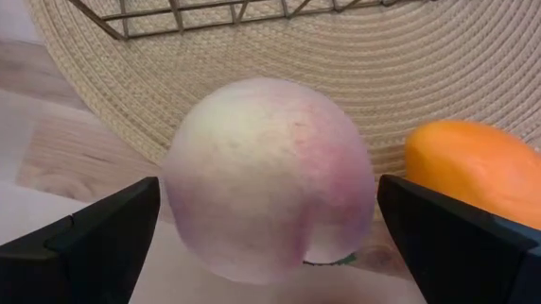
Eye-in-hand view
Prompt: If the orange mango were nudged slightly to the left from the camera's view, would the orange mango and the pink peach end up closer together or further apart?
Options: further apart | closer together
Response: closer together

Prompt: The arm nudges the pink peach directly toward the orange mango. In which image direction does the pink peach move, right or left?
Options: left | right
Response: right

